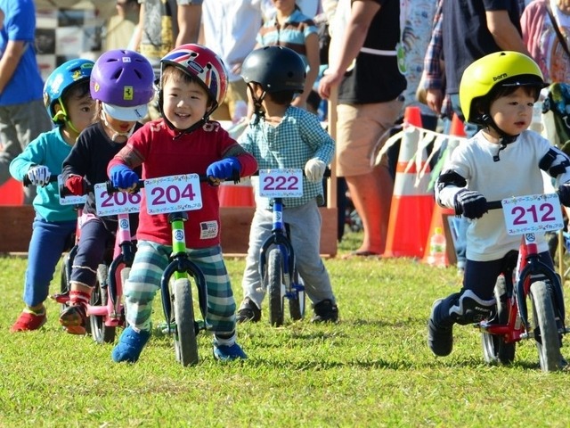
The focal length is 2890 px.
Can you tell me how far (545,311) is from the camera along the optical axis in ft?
40.0

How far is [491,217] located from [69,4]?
2412 centimetres

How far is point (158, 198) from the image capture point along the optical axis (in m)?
12.9

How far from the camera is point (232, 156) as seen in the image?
13.3 m

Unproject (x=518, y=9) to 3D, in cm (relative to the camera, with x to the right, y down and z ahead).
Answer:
(155, -136, 1917)

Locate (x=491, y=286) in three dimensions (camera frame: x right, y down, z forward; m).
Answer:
(0.93, 0.33, 13.08)

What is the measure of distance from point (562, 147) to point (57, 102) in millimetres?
3875

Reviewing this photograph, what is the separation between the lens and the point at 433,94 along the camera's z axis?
832 inches

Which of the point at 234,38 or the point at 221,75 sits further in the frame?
the point at 234,38

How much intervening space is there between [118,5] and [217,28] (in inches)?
163

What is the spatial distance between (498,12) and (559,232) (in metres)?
2.14

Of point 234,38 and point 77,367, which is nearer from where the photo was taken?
point 77,367

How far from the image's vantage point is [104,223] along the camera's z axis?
50.8 feet

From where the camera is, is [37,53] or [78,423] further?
[37,53]

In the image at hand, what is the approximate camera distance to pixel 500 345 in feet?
43.7

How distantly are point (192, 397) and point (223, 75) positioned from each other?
7.77 ft

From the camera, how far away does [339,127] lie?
2387 cm

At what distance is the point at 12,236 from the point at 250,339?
9.59 m

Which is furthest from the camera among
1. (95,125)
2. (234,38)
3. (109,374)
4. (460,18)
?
(234,38)

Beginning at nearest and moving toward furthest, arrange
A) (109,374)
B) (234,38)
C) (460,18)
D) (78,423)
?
(78,423)
(109,374)
(460,18)
(234,38)

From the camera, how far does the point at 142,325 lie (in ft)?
44.1

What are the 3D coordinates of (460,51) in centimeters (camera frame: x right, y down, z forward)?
(117, -108, 1917)

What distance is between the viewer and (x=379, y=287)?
20.5 metres
